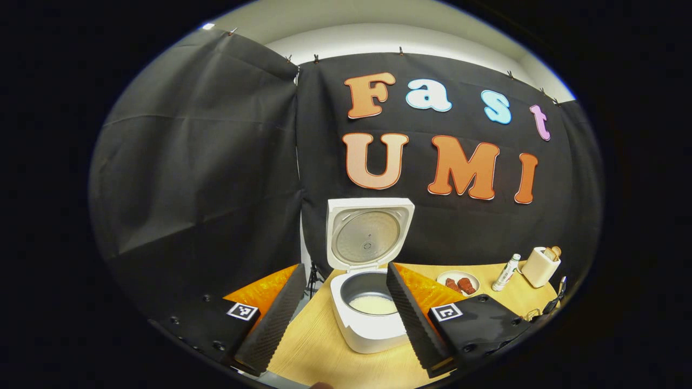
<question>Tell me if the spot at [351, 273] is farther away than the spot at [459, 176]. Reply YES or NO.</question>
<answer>NO</answer>
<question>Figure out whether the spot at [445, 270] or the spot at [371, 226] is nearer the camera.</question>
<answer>the spot at [371, 226]</answer>
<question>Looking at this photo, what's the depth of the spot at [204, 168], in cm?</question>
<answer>approximately 43.1cm</answer>
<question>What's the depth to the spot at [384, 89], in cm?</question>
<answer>approximately 72.0cm</answer>
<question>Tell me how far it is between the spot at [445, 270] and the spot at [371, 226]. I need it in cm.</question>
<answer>approximately 54.9cm</answer>
